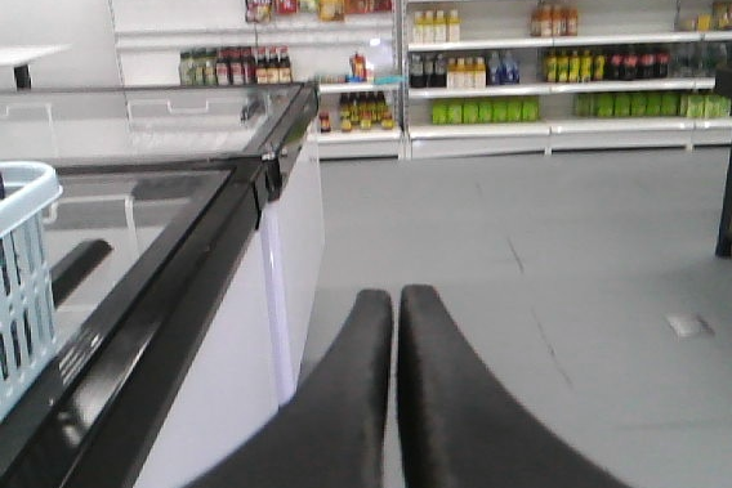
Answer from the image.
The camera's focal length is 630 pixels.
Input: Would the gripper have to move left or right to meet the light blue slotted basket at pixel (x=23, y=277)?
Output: left
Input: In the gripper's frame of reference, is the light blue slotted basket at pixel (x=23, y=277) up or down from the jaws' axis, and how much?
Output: 15.7 cm down
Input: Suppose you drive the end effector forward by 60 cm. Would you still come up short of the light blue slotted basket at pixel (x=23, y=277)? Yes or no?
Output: no
